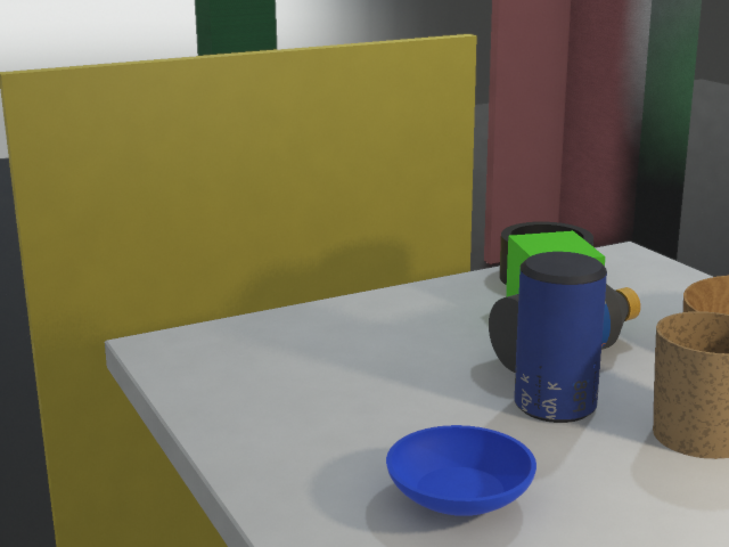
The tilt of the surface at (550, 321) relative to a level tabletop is 90 deg.
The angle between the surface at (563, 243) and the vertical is 90 deg.
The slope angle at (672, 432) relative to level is 87 deg.
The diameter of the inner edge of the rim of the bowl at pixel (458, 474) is 9.5 cm.
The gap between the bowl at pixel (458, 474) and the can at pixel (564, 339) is 7.9 cm.
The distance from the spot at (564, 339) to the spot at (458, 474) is 13.8 cm.
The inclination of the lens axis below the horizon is 20 deg.
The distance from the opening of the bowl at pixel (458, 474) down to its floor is 2.2 cm.
